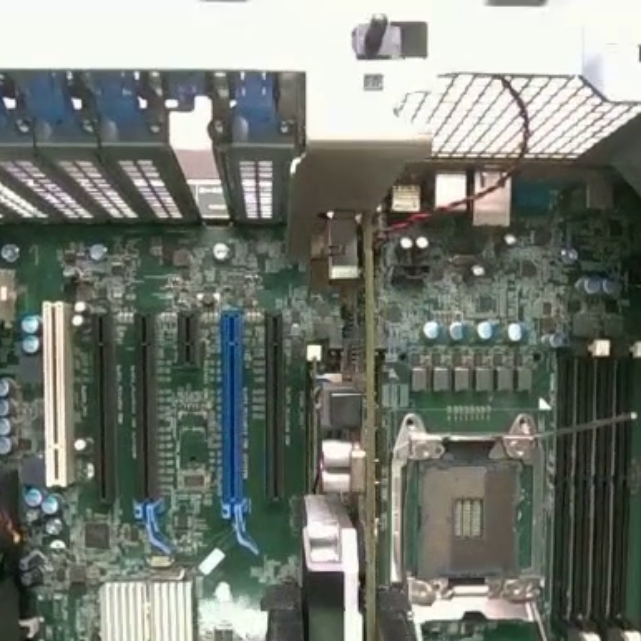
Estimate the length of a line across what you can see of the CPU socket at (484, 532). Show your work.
Real span ≈ 7.9 cm
Edge pixels: (387, 529), (543, 534)
Span in pixels = √((543 - 387)² + (534 - 529)²) = 156 px
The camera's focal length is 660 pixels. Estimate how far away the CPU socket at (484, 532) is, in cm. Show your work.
Distance = focal length × real span / span in pixels = 660 × 7.9 / 156 = 33.4 cm
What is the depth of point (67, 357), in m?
0.31
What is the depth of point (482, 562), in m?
0.32
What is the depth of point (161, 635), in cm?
31.7
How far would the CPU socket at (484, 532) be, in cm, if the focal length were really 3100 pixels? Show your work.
Distance = focal length × real span / span in pixels = 3100 × 7.9 / 156 = 157.0 cm
